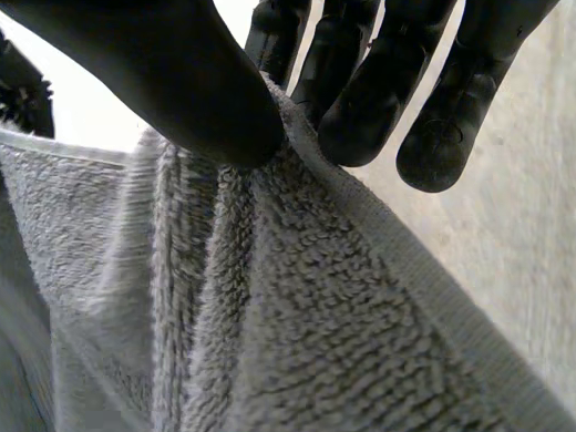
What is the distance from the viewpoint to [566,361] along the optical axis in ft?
1.725

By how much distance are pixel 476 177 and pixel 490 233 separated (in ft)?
0.265

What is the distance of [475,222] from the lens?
24.11 inches

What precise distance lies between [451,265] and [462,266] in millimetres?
16

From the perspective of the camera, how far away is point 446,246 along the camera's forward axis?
639 mm

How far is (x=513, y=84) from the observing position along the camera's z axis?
58.5 centimetres

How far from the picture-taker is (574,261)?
1.728ft

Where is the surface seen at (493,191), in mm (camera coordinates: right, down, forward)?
(286, -35, 599)

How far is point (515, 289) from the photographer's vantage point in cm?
57.1

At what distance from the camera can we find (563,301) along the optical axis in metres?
0.532

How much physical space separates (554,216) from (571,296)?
99 mm

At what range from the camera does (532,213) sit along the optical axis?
0.563 metres

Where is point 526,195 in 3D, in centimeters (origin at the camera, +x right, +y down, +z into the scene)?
(31.6, -2.7, 56.9)

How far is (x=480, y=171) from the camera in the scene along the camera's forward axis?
61.3 centimetres

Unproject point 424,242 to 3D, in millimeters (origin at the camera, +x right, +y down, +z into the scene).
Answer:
(208, 39, 664)
